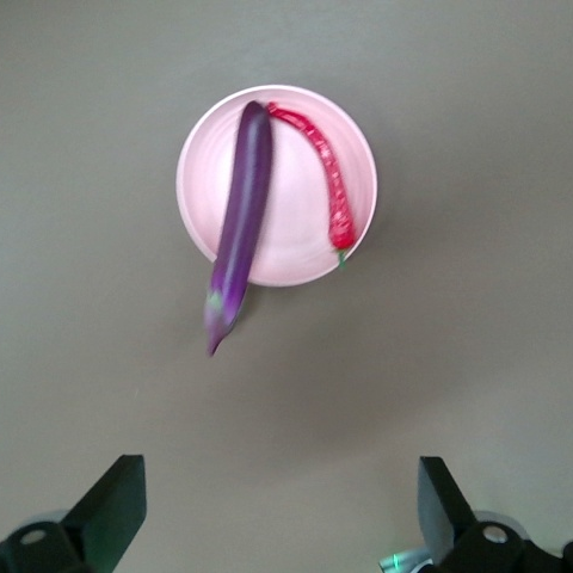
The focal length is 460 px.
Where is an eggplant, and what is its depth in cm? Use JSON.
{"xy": [252, 166], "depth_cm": 44.1}
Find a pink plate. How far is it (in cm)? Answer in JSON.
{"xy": [294, 253], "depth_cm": 49.8}
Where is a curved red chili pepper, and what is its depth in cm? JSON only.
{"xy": [342, 235], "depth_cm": 47.0}
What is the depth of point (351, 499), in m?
0.626
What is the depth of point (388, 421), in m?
0.583
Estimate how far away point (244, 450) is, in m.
0.598
